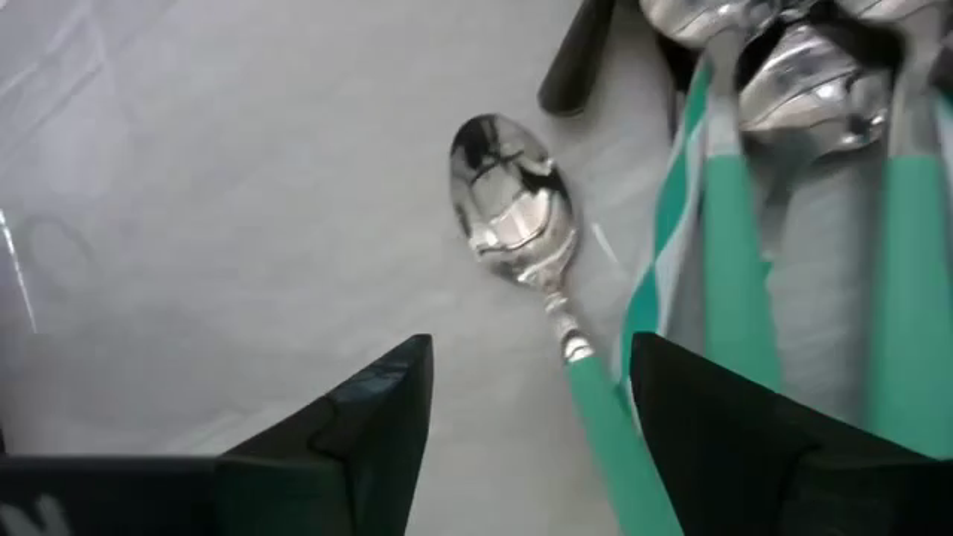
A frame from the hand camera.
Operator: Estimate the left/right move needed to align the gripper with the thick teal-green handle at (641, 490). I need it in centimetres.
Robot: right: 3.3 cm
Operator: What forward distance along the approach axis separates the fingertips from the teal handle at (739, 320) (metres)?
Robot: 0.014 m
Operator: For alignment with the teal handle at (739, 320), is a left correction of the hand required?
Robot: no
